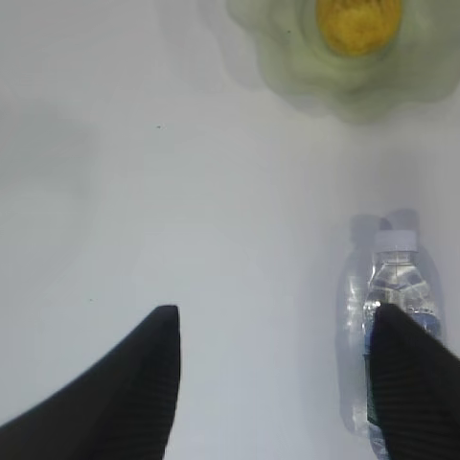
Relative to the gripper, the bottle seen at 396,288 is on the right.
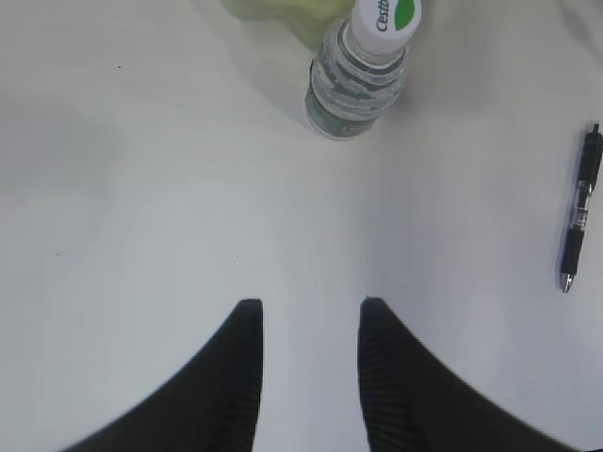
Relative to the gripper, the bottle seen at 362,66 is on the right.
